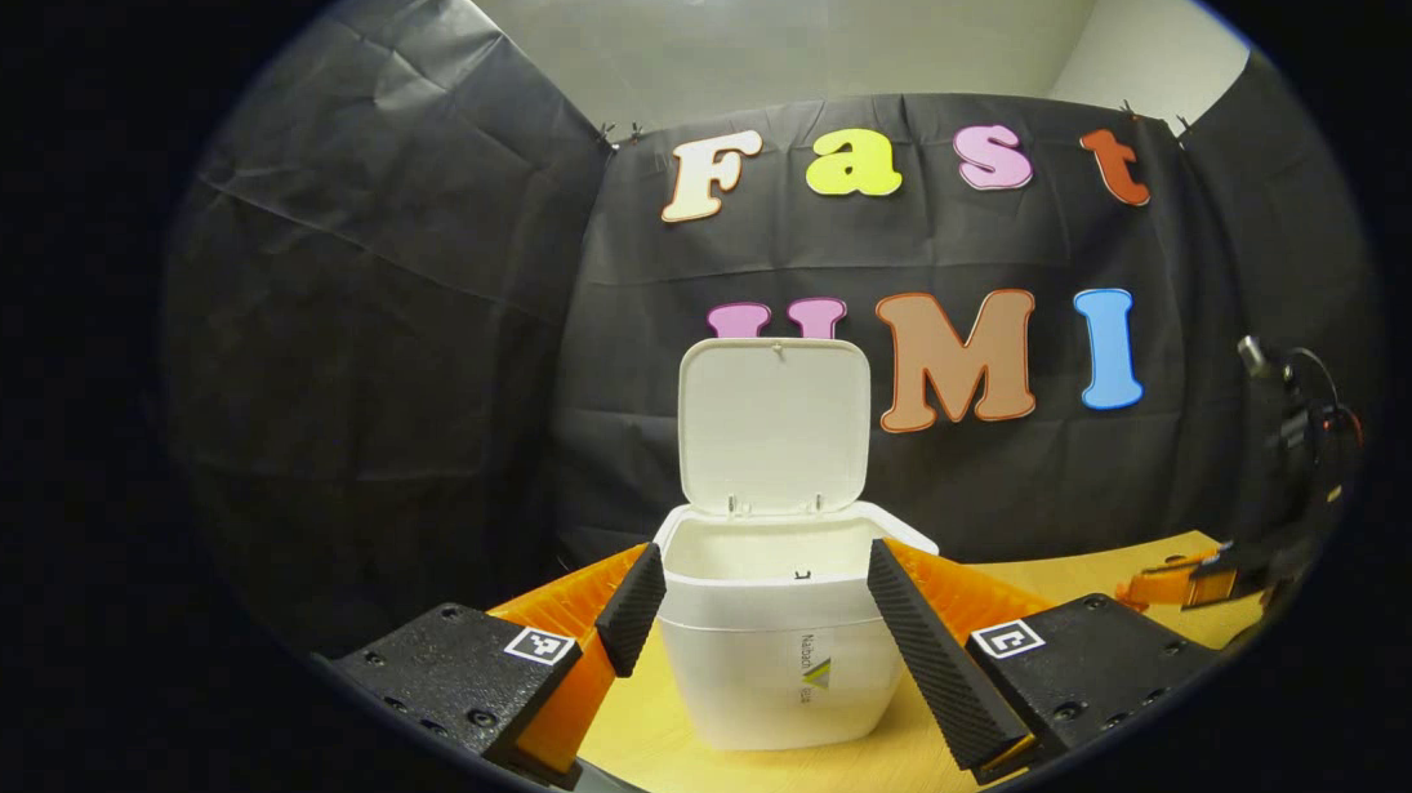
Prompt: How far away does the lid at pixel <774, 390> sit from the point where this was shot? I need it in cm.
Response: Around 39.0 cm.

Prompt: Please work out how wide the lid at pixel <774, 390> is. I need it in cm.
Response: Around 18.9 cm.

